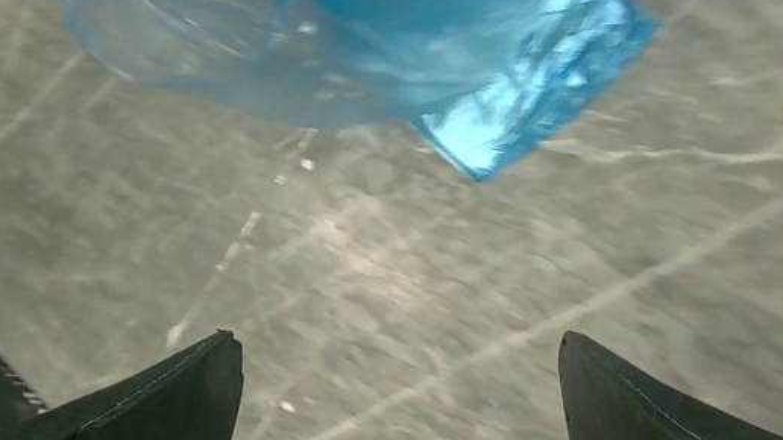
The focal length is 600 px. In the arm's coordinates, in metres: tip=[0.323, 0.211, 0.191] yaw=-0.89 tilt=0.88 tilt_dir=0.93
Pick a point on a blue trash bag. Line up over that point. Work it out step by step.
Blue trash bag: pixel (320, 18)
Where the gripper would land: (505, 295)
Error right in the picture ≈ -0.102 m
Error up in the picture ≈ 0.152 m
Picture right, in the arm's axes = (cos(yaw), sin(yaw)) = (cos(-0.89), sin(-0.89)) = (0.629, -0.777)
Picture up, in the arm's axes = (-sin(yaw), cos(yaw)) = (0.777, 0.629)
Move = error right · picture right + error up · picture up = -0.102 · (0.629, -0.777) + 0.152 · (0.777, 0.629) = (0.054, 0.175) m
New position = tip + move = (0.323, 0.211) + (0.054, 0.175) = (0.377, 0.386) m
Distance to move = √(0.054² + 0.175²) = 0.183 m
Lined up before moving (within 0.02 m)? 0.183 ≥ 0.02, so no
